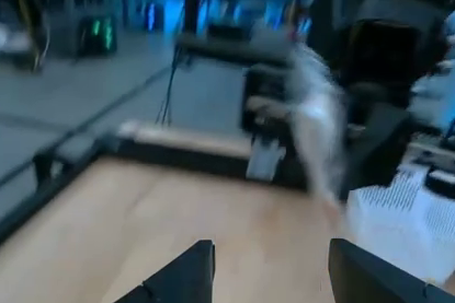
Operator: Is it a move to the right to line the TCP up with the white basket at 420,235? Write 1 for yes and 0 for no.
Robot: 1
Operator: how far ahead along the gripper direction is the white basket at 420,235
Robot: Measured along the approach axis, the fingertips are short of the white basket at 420,235 by 28.0 centimetres.
